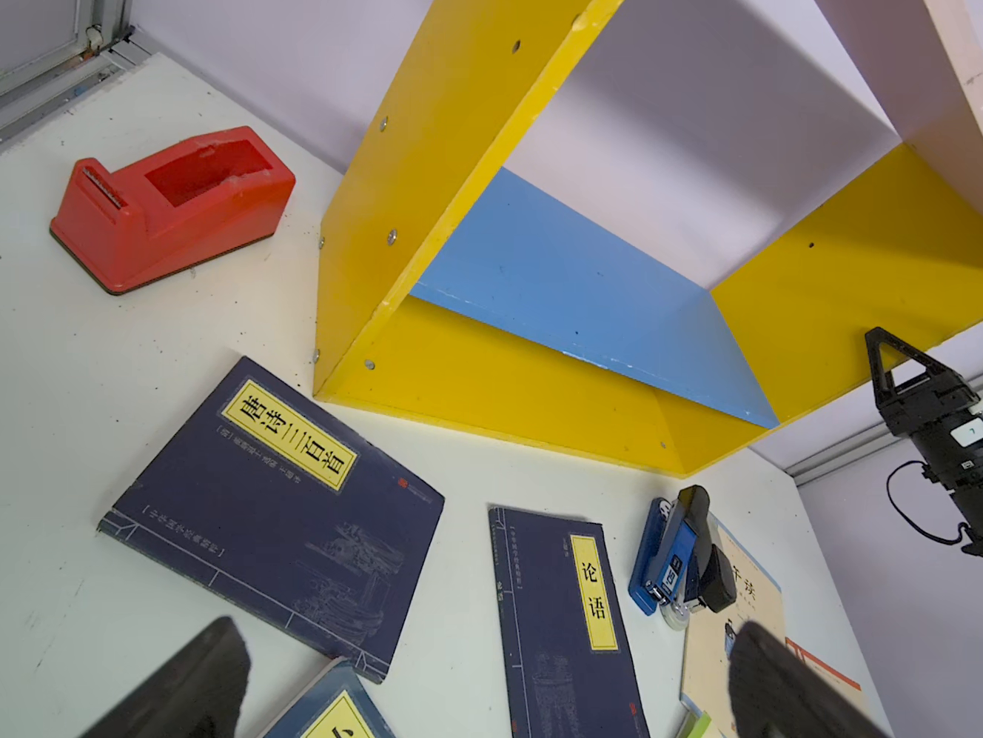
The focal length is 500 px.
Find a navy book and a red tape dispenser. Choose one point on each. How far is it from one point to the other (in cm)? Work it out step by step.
Navy book: pixel (268, 505), depth ≈ 33.5 cm
Red tape dispenser: pixel (149, 218), depth ≈ 33.7 cm
Gap across the image ≈ 19.9 cm
Depth gap = 33.7 - 33.5 = 0.2 cm
Distance = √(gap across the image² + depth gap²) = √(19.9² + 0.2²) = 19.9 cm
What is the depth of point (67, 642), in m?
0.25
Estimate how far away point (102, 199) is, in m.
0.31
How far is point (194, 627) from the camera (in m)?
0.28
